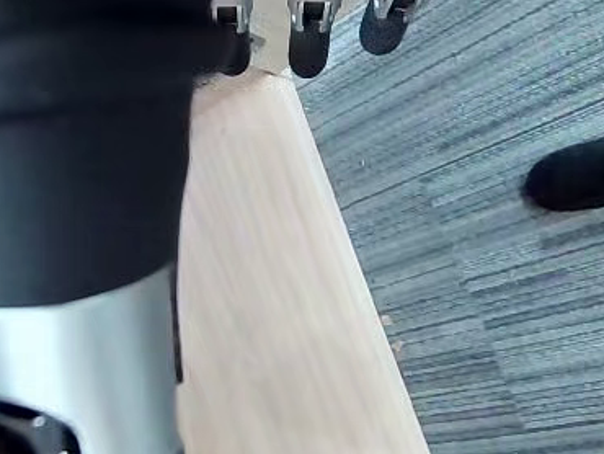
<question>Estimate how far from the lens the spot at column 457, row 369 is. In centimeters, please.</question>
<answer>The spot at column 457, row 369 sits about 63.9 centimeters away.</answer>
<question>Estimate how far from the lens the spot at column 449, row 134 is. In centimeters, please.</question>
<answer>The spot at column 449, row 134 sits about 61.8 centimeters away.</answer>
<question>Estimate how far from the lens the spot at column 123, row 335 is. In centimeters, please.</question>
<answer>The spot at column 123, row 335 sits about 6.0 centimeters away.</answer>
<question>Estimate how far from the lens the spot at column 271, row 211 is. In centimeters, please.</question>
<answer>The spot at column 271, row 211 sits about 64.8 centimeters away.</answer>
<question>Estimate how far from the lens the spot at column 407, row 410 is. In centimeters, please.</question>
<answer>The spot at column 407, row 410 sits about 64.7 centimeters away.</answer>
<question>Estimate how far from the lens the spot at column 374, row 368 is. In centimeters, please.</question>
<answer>The spot at column 374, row 368 sits about 61.2 centimeters away.</answer>
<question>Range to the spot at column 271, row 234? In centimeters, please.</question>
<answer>It's 65.1 centimeters away.</answer>
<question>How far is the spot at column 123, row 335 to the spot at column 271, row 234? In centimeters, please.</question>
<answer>About 59.1 centimeters, straight-line.</answer>
